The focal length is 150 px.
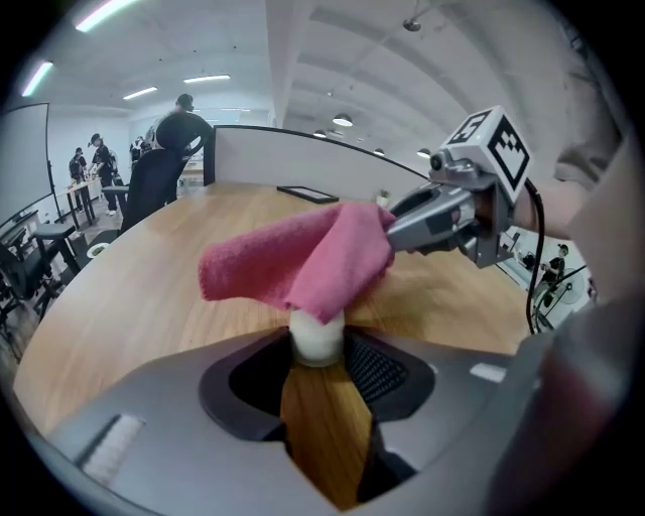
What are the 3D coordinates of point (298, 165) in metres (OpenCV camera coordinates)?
(-0.092, -0.403, 0.615)

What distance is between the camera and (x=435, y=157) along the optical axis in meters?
0.131

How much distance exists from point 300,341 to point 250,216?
0.917 ft

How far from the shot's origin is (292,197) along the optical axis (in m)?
0.505

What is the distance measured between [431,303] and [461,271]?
227 millimetres

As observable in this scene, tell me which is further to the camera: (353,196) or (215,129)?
(353,196)

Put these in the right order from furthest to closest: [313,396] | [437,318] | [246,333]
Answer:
[437,318] → [246,333] → [313,396]

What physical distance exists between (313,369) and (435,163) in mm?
236

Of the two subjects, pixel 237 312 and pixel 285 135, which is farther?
pixel 285 135

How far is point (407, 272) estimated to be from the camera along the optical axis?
23.5 cm

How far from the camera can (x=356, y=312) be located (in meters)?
0.146

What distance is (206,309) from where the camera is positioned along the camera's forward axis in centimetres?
11.0

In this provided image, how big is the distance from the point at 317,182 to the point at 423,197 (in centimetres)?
60.0

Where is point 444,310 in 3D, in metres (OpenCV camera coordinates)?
(0.174, 0.076, 0.168)

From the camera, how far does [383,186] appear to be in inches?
29.48

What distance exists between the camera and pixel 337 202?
588mm

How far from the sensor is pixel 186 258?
153 millimetres

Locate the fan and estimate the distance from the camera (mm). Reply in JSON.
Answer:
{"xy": [317, 342], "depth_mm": 94}
